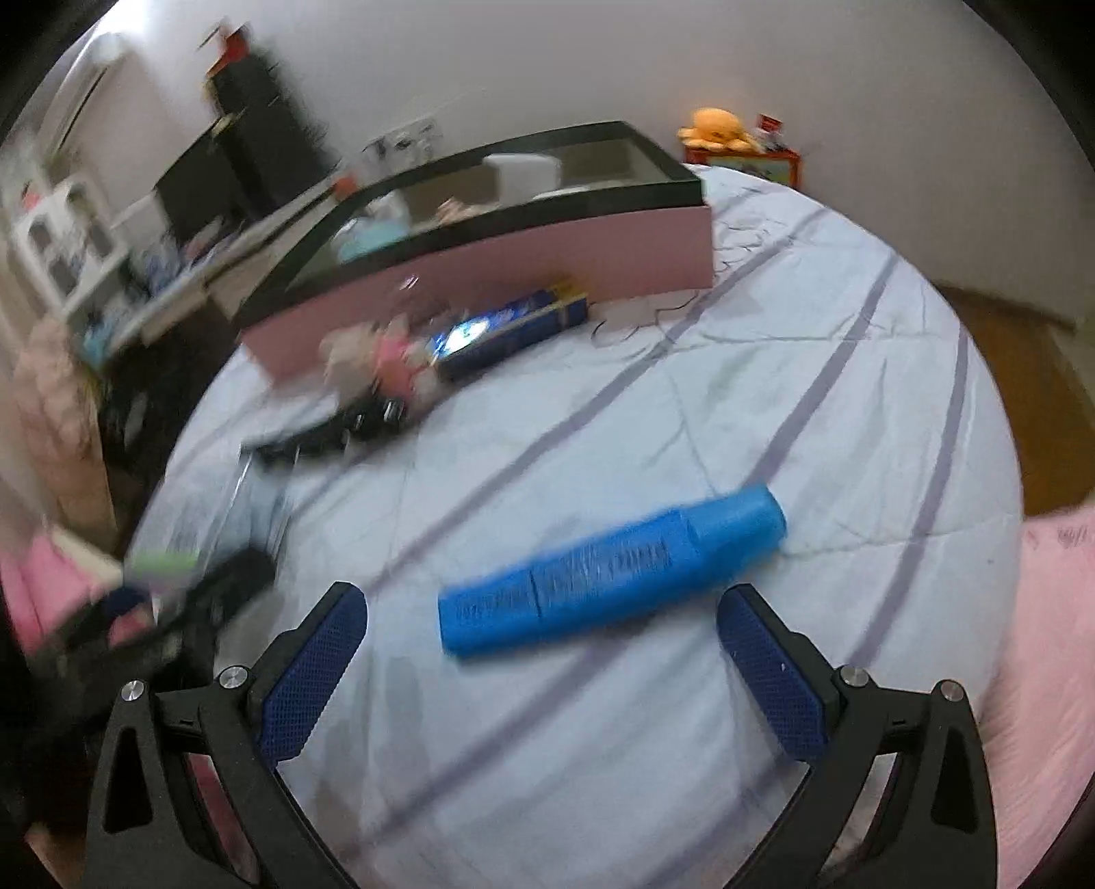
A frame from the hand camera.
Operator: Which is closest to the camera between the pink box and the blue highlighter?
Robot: The blue highlighter
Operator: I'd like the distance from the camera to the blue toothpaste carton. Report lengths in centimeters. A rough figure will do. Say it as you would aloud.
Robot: Eighteen centimetres
